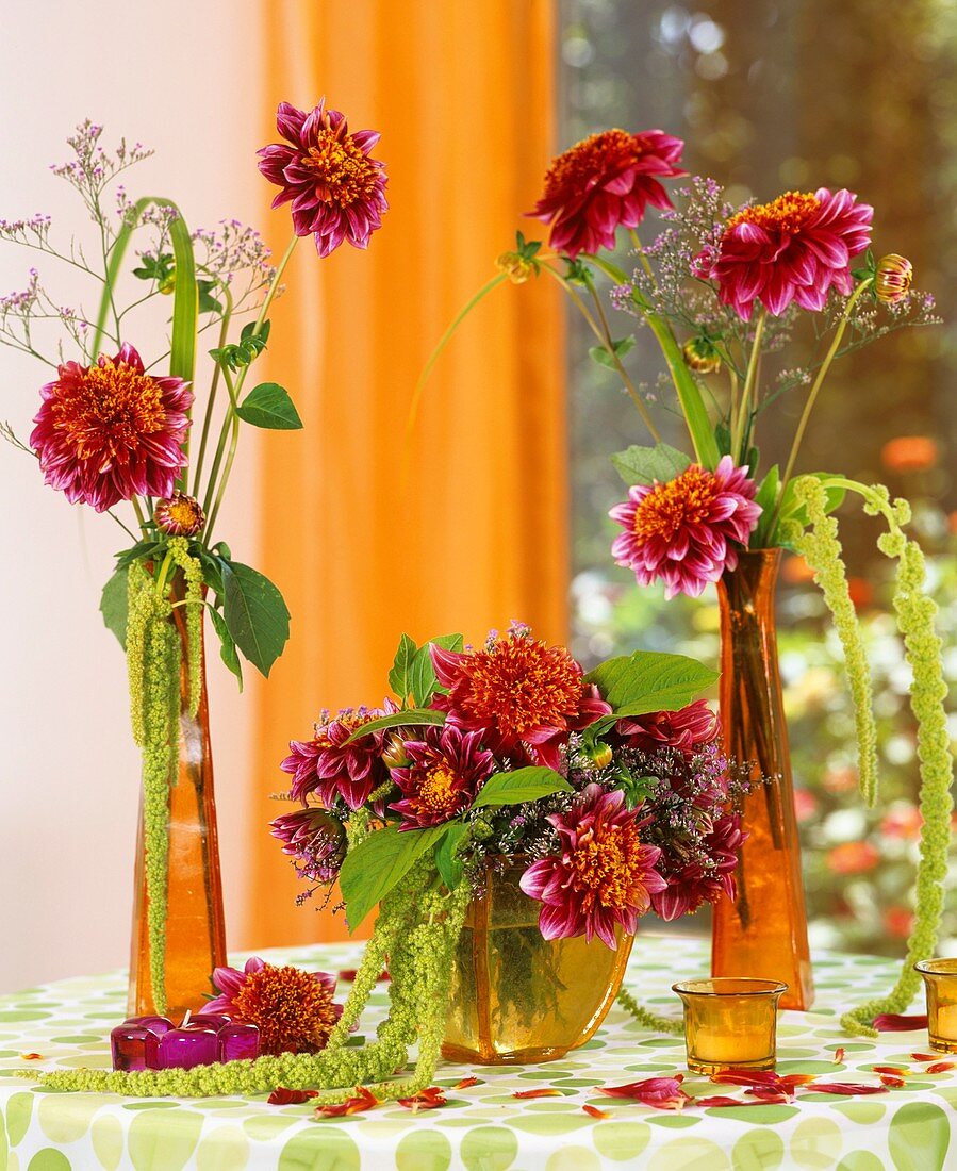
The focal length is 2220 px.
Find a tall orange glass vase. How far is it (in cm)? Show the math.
Location: (769, 798)
Endpoints: (747, 553), (782, 1006)
Size in pixels = sqrt((782 - 747)^2 + (1006 - 553)^2) = 454 px
Physical size: about 31.1 cm
Distance = focal length * physical size / size in pixels = 2220 * 31.1 / 454 = 152.1 cm
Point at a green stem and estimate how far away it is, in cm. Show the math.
Location: (233, 405)
Endpoints: (205, 542), (294, 235)
Size in pixels = sqrt((294 - 205)^2 + (542 - 235)^2) = 320 px
Physical size: about 22.2 cm
Distance = focal length * physical size / size in pixels = 2220 * 22.2 / 320 = 154.0 cm
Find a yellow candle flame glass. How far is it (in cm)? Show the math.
Location: (730, 1022)
Endpoints: (685, 1035), (777, 1009)
Size in pixels = sqrt((777 - 685)^2 + (1035 - 1009)^2) = 96 px
Physical size: about 5.6 cm
Distance = focal length * physical size / size in pixels = 2220 * 5.6 / 96 = 129.5 cm
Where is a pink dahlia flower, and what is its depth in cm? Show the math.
Location: (516, 694)
Endpoints: (436, 671), (608, 713)
Size in pixels = sqrt((608 - 436)^2 + (713 - 671)^2) = 177 px
Physical size: about 10.4 cm
Distance = focal length * physical size / size in pixels = 2220 * 10.4 / 177 = 130.4 cm
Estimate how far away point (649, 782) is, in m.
1.35
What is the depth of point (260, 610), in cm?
146.4
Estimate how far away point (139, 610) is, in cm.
144.7
